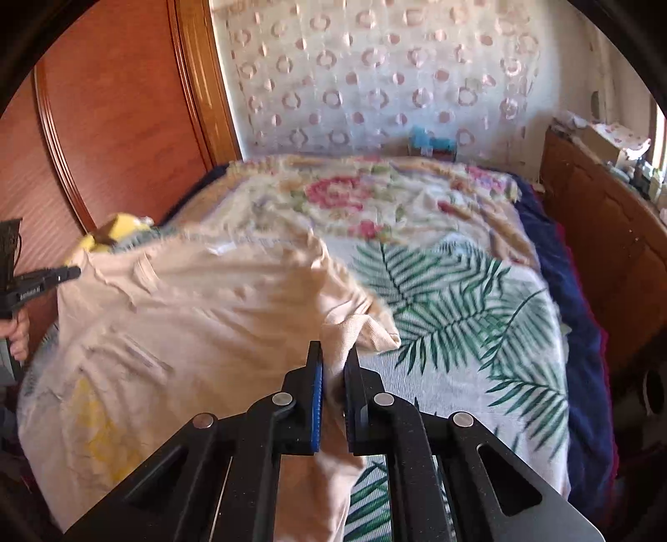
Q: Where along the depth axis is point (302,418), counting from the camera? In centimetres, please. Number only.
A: 7.0
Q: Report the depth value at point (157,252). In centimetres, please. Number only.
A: 30.4
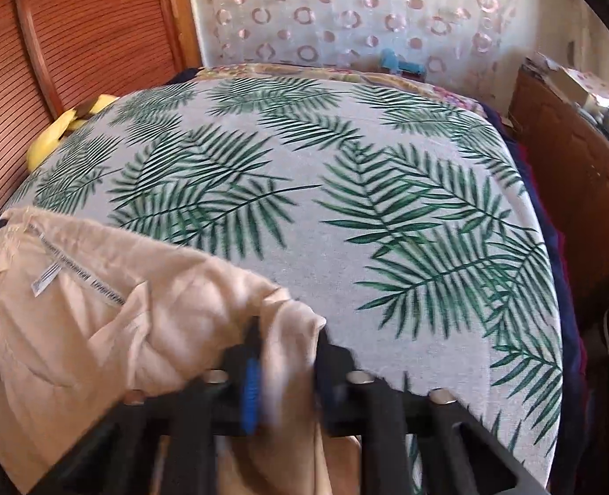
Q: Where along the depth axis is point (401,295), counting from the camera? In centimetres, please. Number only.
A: 14.2
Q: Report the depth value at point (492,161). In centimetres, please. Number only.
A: 22.7
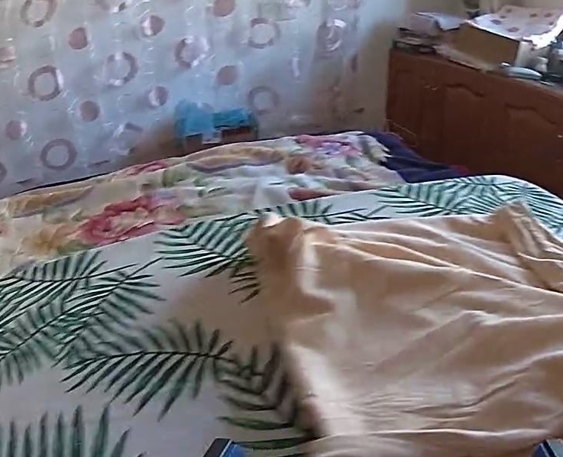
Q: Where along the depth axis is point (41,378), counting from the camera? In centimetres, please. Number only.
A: 25.5
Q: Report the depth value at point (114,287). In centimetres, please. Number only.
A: 33.7
